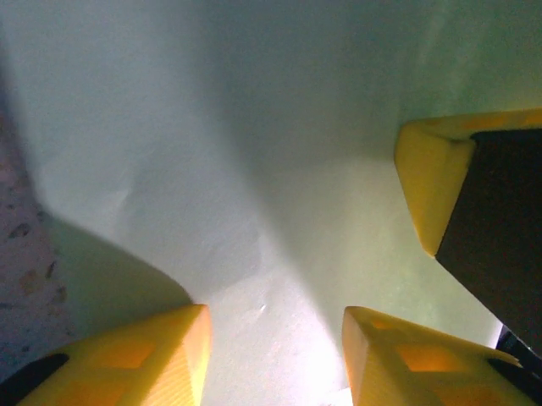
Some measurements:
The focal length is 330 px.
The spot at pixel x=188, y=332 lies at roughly 8 cm from the camera.
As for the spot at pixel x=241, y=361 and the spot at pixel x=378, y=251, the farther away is the spot at pixel x=378, y=251.
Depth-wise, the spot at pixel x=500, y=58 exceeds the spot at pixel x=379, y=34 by 5 cm.
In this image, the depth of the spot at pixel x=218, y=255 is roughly 9 cm.
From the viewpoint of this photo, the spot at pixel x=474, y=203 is 7 cm away.
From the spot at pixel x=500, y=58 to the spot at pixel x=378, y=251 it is 10 cm.
